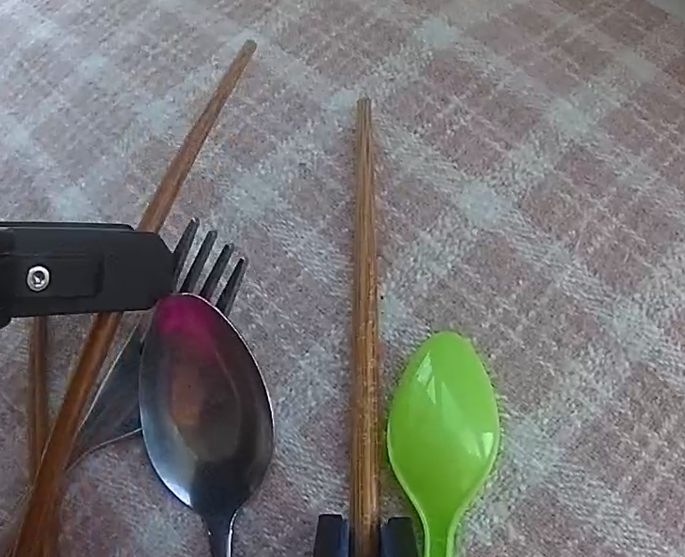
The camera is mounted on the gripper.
Checking the spot at (409, 81) against the spot at (67, 7), the farther from the camera turns out to be the spot at (67, 7).
The distance between the camera and the spot at (191, 85) comes out to 178 mm.
The image puts the spot at (314, 333) at a depth of 139 mm.
Between the spot at (314, 333) and the spot at (337, 241), the distance is 25 mm.
